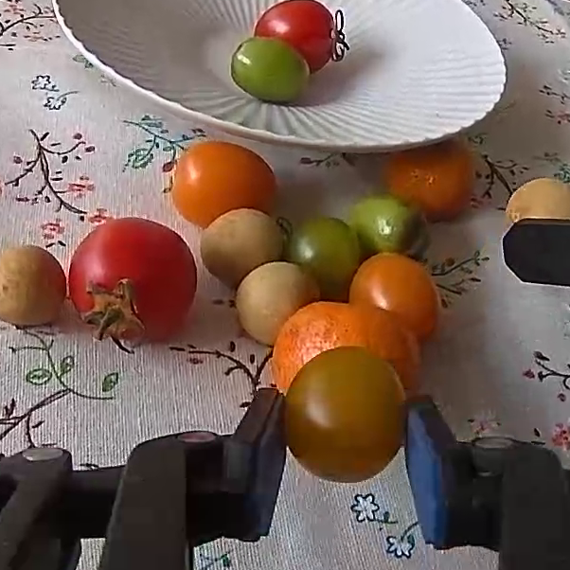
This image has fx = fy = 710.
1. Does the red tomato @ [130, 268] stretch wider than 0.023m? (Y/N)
Y.
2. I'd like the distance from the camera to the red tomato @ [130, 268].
Approx. 0.194m.
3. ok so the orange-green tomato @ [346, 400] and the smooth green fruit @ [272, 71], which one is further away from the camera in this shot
The smooth green fruit.
